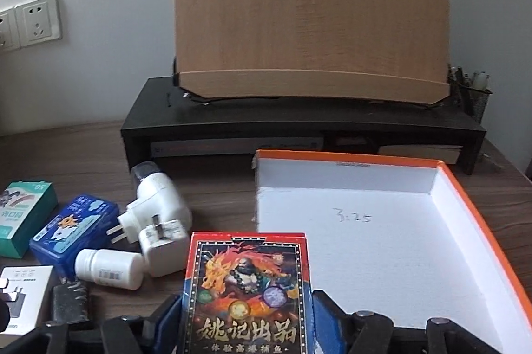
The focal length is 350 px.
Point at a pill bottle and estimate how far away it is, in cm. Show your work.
Position in the image: (108, 268)
Opposite edges: (107, 286), (112, 249)
Apparent size = sqrt((112 - 107)^2 + (286 - 249)^2) = 37 px
True size ≈ 3.2 cm
Distance from the camera = focal length * true size / apparent size = 350 * 3.2 / 37 = 30.3 cm
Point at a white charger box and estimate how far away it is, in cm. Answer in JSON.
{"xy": [24, 301], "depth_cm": 24.4}
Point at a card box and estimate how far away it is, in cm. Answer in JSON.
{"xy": [245, 310], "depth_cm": 13.1}
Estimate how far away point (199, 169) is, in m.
0.441
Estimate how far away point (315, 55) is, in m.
0.406
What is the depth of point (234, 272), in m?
0.142
